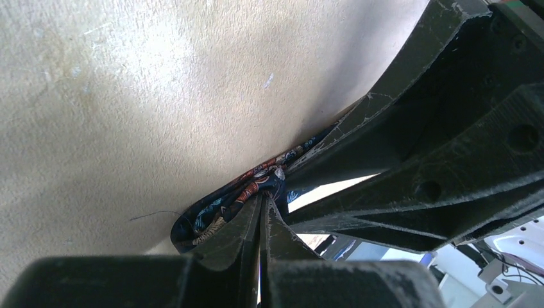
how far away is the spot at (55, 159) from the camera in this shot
7.8 centimeters, roughly.
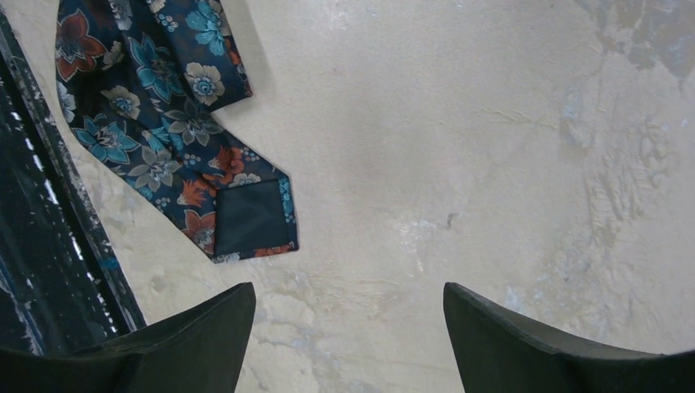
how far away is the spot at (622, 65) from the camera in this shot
24.2 centimeters, roughly.
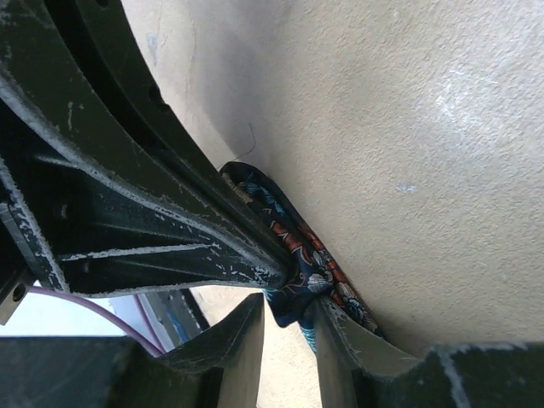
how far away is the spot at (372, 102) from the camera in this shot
10.6 centimeters, roughly.
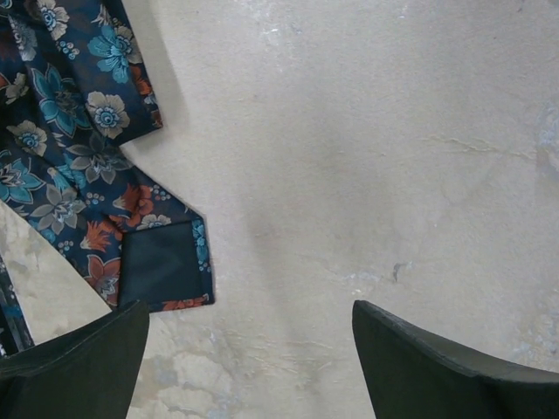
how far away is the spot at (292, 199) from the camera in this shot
23.4 centimeters, roughly.
